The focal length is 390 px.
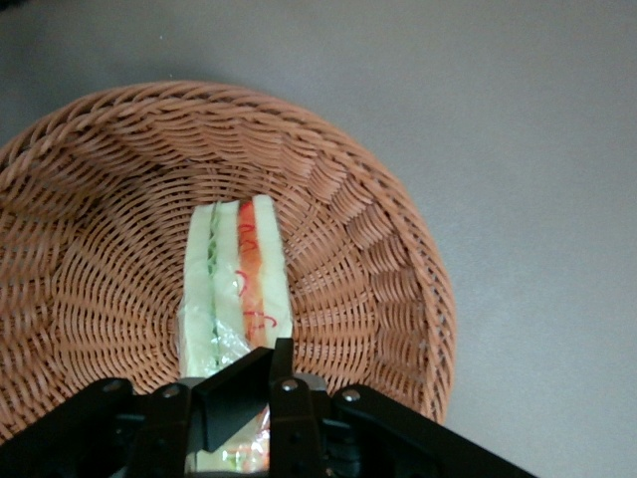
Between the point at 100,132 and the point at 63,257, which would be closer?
the point at 100,132

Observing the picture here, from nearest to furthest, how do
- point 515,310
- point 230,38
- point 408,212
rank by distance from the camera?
point 408,212 < point 230,38 < point 515,310

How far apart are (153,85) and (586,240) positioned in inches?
11.40

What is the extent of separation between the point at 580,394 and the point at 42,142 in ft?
1.246

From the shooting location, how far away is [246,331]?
0.192 metres

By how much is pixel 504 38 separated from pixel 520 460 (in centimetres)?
29.9

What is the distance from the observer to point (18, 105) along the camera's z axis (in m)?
0.250

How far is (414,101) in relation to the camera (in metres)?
0.252

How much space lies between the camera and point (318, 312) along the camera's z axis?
0.251 meters

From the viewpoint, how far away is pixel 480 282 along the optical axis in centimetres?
26.9

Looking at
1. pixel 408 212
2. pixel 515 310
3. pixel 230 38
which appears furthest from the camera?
pixel 515 310

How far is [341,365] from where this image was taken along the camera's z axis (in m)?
0.258

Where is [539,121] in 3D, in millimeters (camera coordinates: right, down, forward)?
(145, -81, 255)

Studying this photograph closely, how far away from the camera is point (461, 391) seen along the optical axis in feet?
0.917

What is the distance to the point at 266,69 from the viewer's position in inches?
9.77

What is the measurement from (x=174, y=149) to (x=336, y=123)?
0.103m

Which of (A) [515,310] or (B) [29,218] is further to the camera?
(A) [515,310]

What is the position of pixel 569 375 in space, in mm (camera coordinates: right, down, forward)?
(181, 96, 279)

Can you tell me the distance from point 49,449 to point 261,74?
0.225 m

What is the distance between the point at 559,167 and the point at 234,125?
215 mm

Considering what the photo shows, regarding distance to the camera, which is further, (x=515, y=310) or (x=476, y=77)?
(x=515, y=310)

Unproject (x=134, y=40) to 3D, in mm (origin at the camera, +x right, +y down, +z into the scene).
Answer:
(-119, -130, 245)

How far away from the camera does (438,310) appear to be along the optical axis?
216 millimetres
